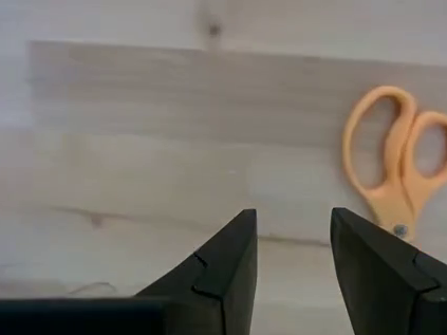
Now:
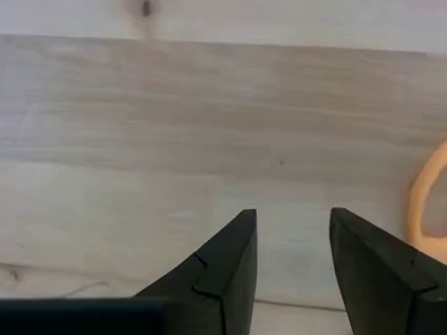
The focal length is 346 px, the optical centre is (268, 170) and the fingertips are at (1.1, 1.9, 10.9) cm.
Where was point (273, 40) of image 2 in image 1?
[299, 53]
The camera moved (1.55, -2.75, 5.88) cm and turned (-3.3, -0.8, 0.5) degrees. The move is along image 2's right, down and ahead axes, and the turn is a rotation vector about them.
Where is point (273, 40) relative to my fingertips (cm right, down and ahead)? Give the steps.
In image 1: (299, 53)
Lens distortion: small
Corrected for the turn = (299, 53) rotated by (3.3, 0.8, -0.5) degrees = (303, 30)
Parallax in x = 303 - 273 = 30 px
Pixels from centre = 303 - 268 = 35 px
Depth = (focal length × move right - pixels from centre × move ahead) / parallax = (346 × 1.55 - 35 × 5.88) / 30 = (536.3 - 205.8) / 30 = 330.5 / 30 = 11.0 cm
Right of the camera = (x - centre x) × depth / focal length = (273 - 268) × 11.0 / 346 = 0.2 cm
Down from the camera = (y - centre y) × depth / focal length = (40 - 170) × 11.0 / 346 = -4.1 cm
Offset = (right, down, depth) - fingertips = (0.2, -4.1, 11.0) - (1.1, 1.9, 10.9) = (-0.9, -6.0, 0.1) cm
If I closed now, would that point be between the fingertips? no
